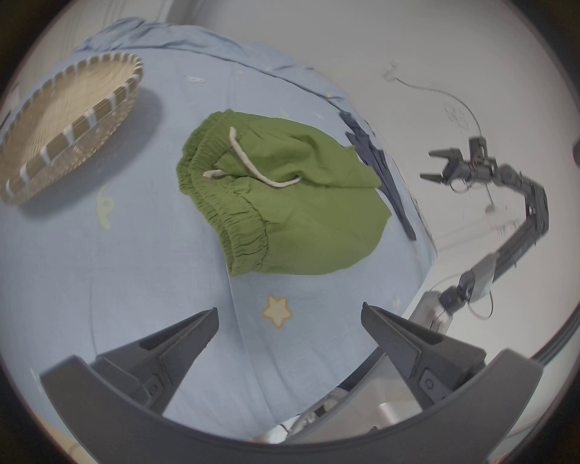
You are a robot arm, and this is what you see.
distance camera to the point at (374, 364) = 0.200 metres.
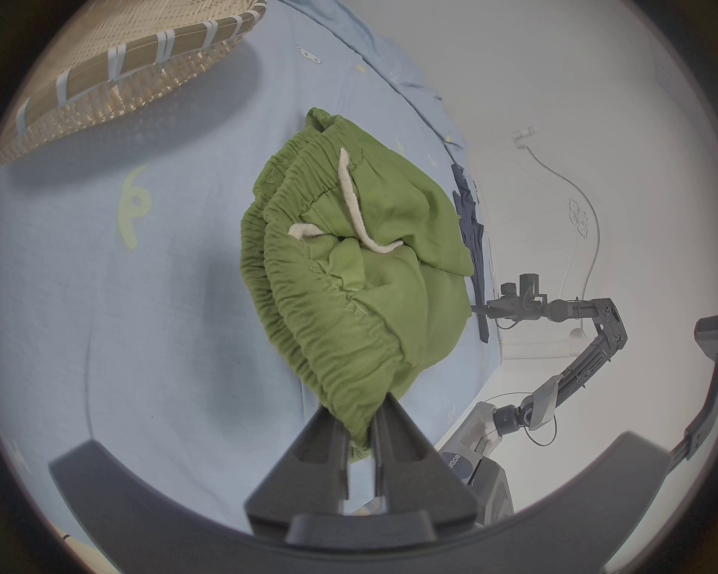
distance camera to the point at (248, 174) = 0.123 metres.
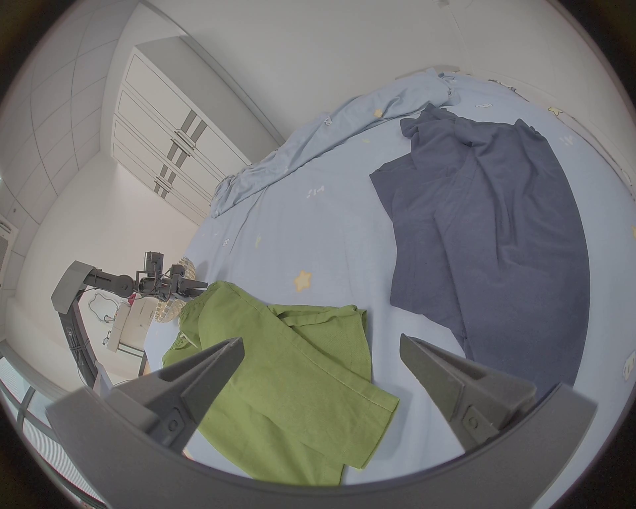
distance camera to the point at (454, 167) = 0.206 metres.
